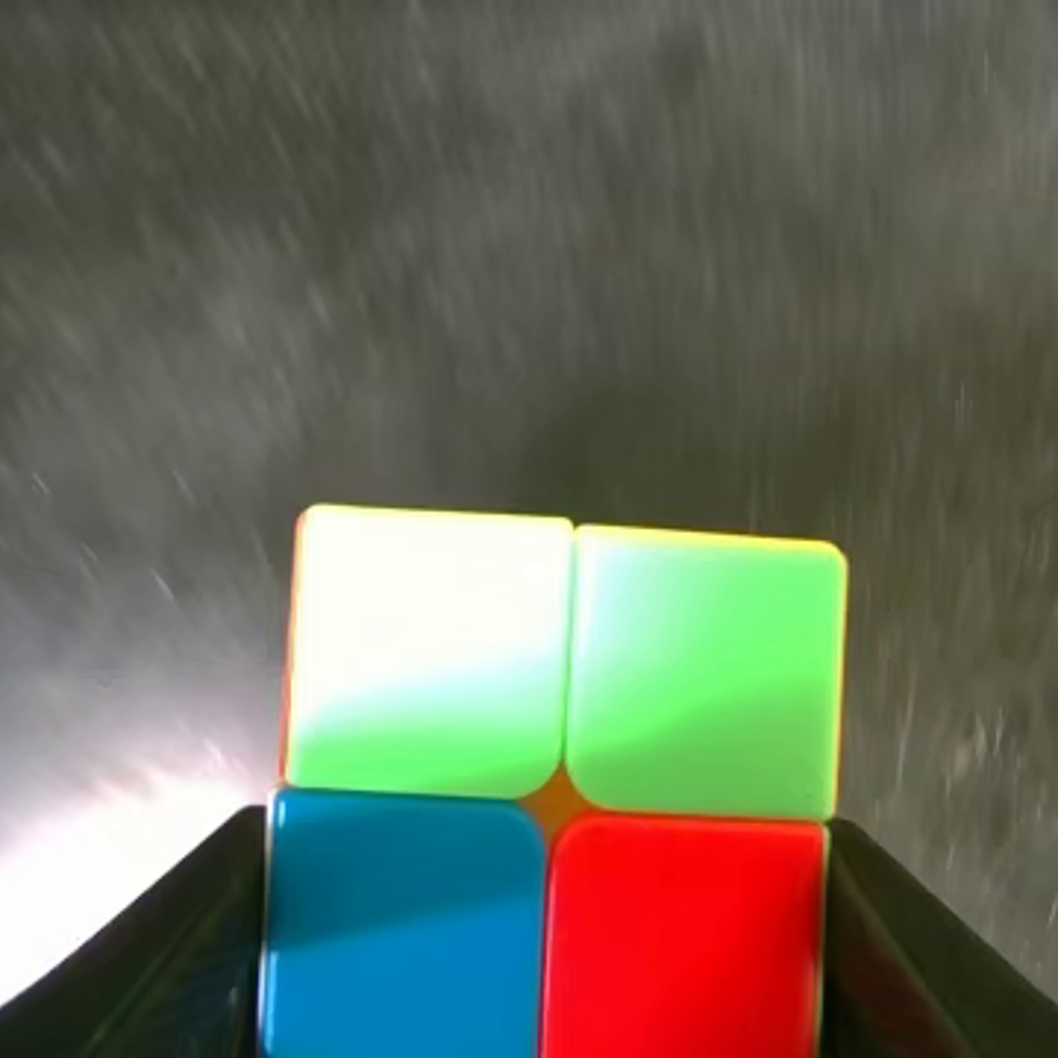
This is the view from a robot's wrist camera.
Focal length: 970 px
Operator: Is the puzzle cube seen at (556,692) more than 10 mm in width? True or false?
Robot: true
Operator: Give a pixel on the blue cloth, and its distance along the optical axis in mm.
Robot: blue cloth not found
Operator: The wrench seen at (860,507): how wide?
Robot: can't see any wrench
